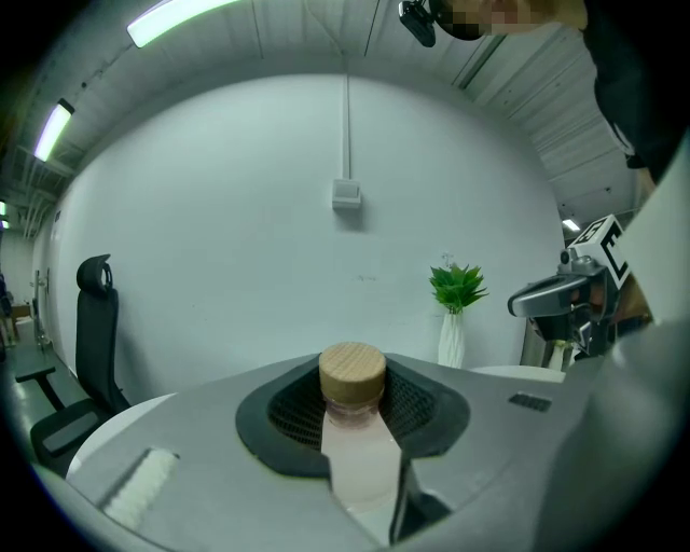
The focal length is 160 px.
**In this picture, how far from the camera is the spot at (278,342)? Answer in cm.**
about 45.7 cm

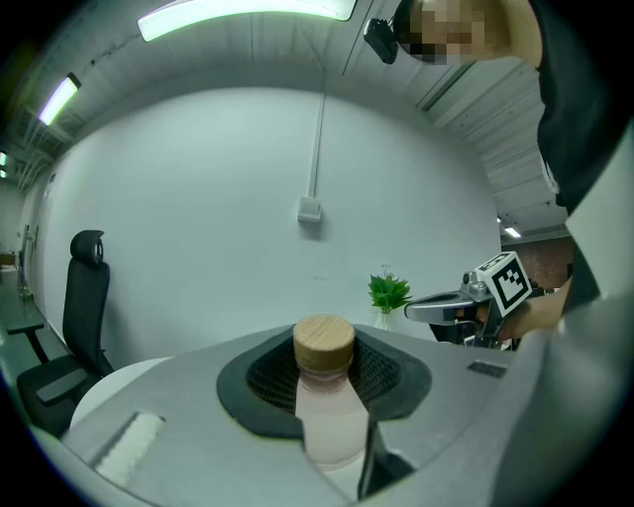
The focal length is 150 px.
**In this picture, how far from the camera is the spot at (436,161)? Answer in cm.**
about 80.0 cm

